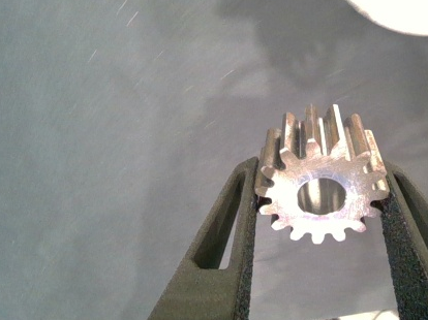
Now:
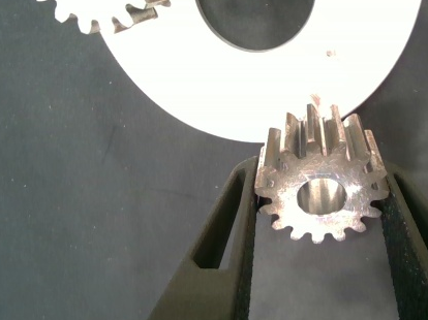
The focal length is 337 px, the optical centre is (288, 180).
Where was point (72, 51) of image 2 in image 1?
out of view
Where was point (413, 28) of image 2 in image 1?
out of view
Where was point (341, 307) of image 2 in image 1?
hidden
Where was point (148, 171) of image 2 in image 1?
[275, 38]
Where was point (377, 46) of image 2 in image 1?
out of view
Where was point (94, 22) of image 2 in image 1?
out of view
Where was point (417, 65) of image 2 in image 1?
out of view
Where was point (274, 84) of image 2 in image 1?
out of view
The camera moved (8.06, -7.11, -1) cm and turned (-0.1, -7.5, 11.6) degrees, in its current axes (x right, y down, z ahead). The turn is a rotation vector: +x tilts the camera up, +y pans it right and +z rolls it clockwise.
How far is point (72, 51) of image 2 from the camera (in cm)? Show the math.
Same point in image 1: out of view, so can't triangulate
Depth by eye: about 15.5 cm
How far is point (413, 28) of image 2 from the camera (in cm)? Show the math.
Same point in image 1: out of view, so can't triangulate
Depth by eye: about 15.4 cm
